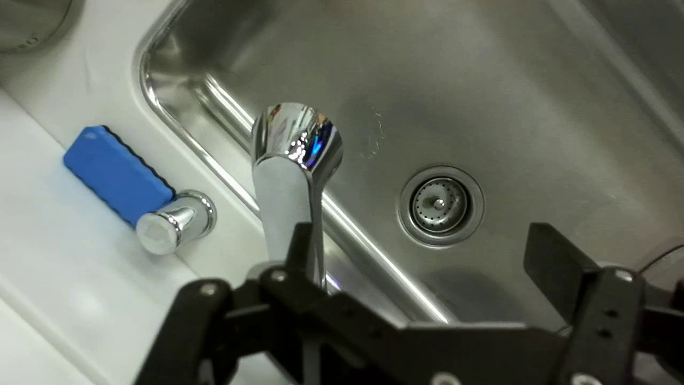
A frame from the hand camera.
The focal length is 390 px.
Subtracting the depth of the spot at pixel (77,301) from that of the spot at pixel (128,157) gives 67 millimetres.
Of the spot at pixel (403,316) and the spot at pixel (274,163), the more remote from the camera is the spot at pixel (403,316).
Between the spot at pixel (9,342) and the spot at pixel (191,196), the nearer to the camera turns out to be the spot at pixel (9,342).
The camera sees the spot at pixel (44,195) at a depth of 370 millimetres.
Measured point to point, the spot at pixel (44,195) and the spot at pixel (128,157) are 80 millimetres apart.
